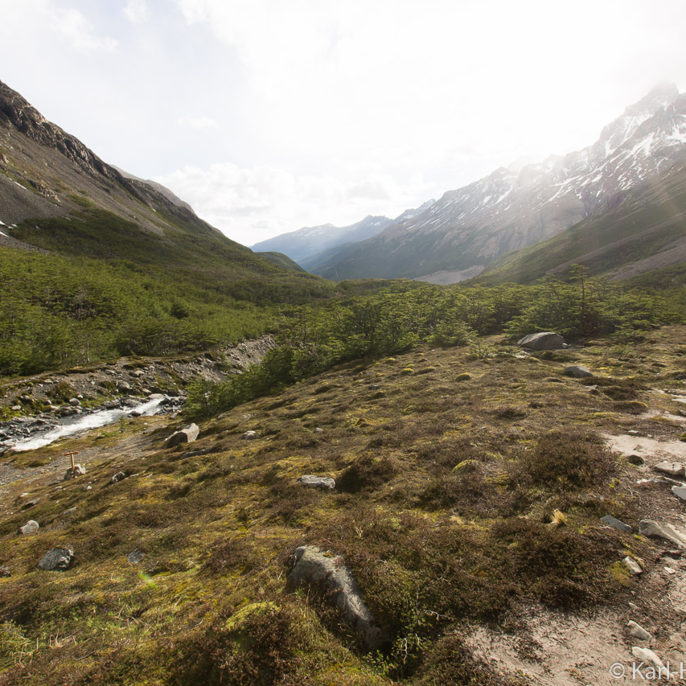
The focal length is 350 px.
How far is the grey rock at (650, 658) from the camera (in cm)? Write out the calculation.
Edge pixels: (631, 647), (664, 666)
Real span ≈ 39.9 cm
Span in the image = √((664 - 631)² + (666 - 647)²) = 38 px
Depth = focal length · real span / span in the image = 350 · 39.9 / 38 = 367.5 cm
